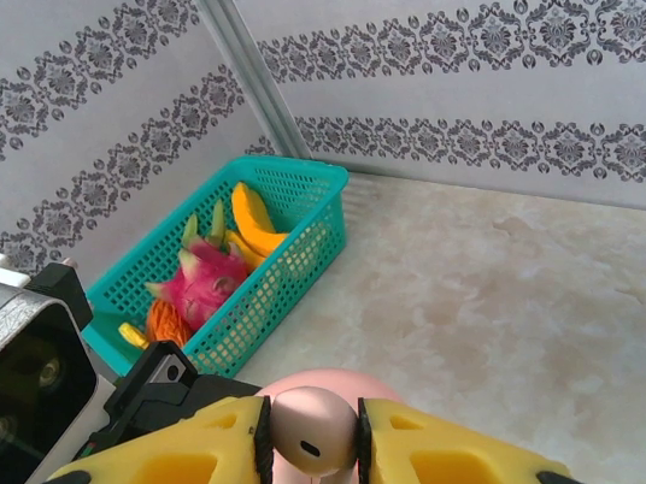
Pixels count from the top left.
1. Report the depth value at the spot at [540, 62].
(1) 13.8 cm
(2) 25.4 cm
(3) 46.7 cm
(3)
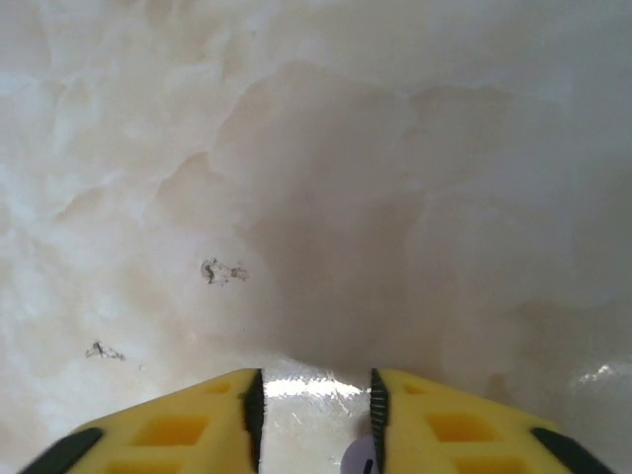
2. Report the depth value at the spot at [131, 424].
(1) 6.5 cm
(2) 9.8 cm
(1)
